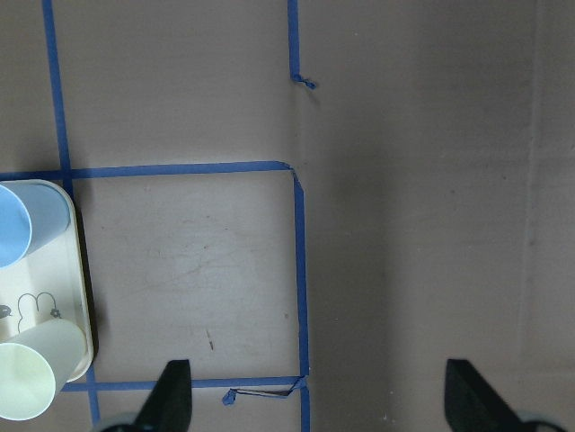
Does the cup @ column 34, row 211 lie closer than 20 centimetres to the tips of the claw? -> No.
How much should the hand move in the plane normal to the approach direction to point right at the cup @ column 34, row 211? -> 24.0 centimetres left; 3.9 centimetres up.
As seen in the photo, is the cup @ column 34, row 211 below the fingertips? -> No.
